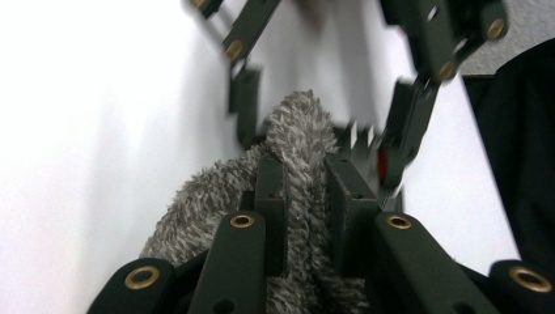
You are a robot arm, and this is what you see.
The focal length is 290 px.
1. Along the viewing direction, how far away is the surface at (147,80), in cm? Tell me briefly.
That's 16.6 centimeters.
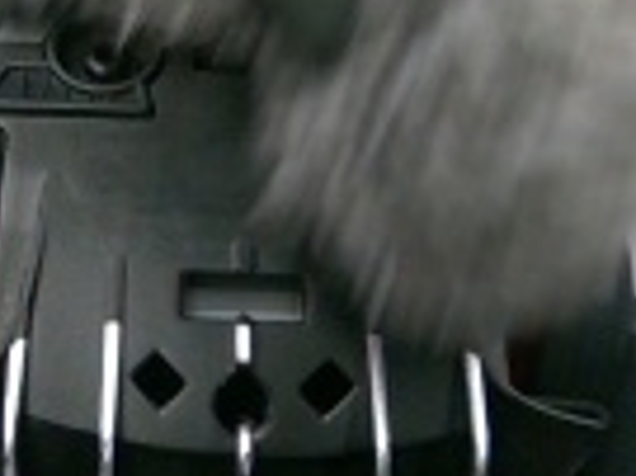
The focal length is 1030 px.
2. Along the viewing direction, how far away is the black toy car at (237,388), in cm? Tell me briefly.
That's 7.9 centimeters.
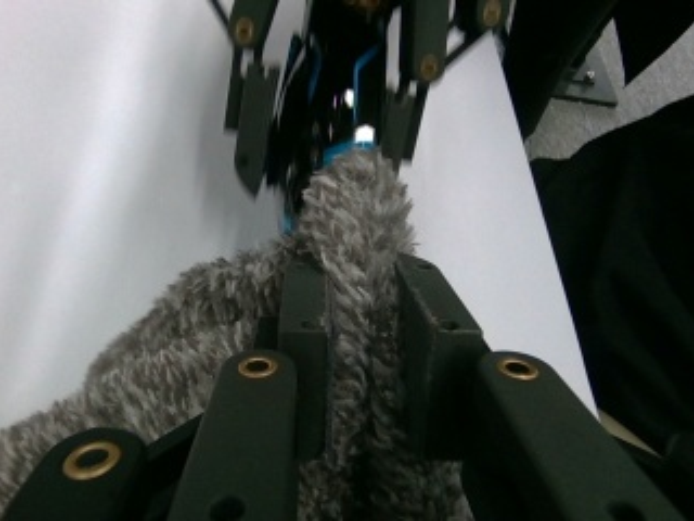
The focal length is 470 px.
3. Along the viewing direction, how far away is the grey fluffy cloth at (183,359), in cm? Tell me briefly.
That's 10.4 centimeters.
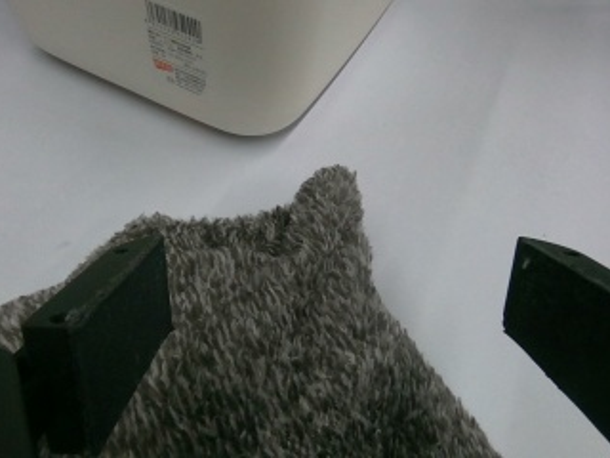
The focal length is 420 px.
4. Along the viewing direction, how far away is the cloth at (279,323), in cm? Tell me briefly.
That's 11.1 centimeters.
